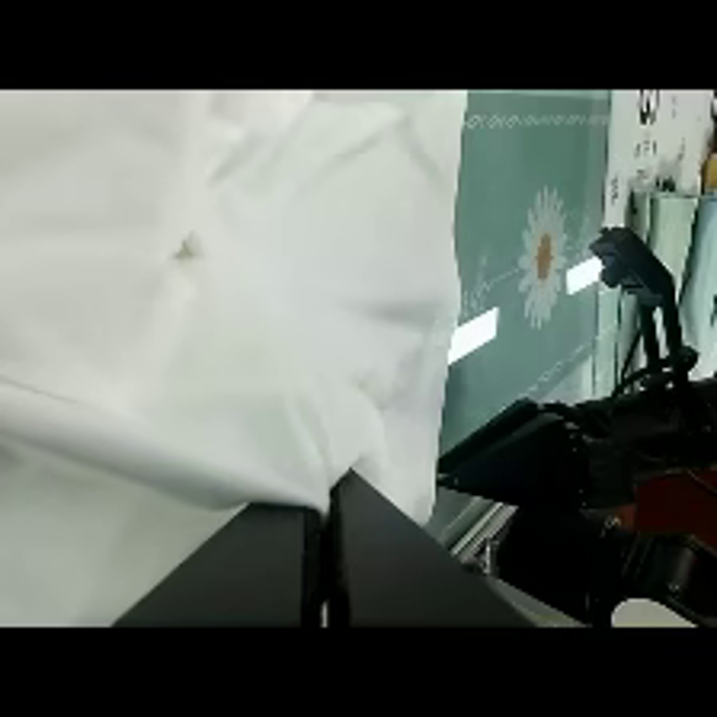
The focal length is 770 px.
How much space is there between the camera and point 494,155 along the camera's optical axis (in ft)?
1.79

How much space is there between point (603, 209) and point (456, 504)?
390 mm

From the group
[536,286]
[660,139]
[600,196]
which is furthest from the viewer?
[660,139]

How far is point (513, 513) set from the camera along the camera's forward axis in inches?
24.73

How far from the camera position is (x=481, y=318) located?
0.57 m

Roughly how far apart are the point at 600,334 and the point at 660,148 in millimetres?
306

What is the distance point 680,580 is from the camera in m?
0.55

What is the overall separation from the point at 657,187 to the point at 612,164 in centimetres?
22.0

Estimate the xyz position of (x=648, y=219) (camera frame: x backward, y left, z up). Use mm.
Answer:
(-894, -365, 177)

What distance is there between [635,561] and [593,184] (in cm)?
37.4

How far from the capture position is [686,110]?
1.07 metres

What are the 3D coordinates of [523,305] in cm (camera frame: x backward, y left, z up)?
(-63.4, -15.6, 5.4)

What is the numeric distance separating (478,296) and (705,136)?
87.3cm

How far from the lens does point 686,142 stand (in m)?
1.09

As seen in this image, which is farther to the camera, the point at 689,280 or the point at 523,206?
the point at 689,280

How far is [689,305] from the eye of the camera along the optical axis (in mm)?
1008

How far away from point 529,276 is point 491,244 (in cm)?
9.0

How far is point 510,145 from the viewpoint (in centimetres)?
56.7

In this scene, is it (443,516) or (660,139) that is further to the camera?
(660,139)

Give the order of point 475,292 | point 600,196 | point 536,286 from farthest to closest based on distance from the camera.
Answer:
point 600,196, point 536,286, point 475,292

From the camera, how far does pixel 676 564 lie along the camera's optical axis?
0.56 metres

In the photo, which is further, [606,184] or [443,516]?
[606,184]

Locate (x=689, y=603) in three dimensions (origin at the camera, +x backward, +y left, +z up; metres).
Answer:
(-0.547, -0.253, -0.166)
